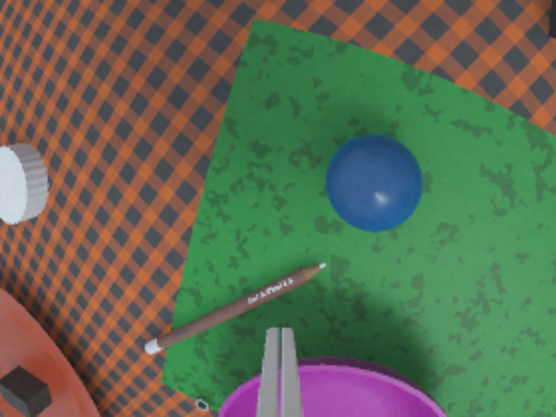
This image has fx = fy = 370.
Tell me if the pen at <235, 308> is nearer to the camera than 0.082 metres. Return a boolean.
false

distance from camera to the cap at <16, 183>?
0.206 metres

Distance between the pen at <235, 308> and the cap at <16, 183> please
0.172 metres

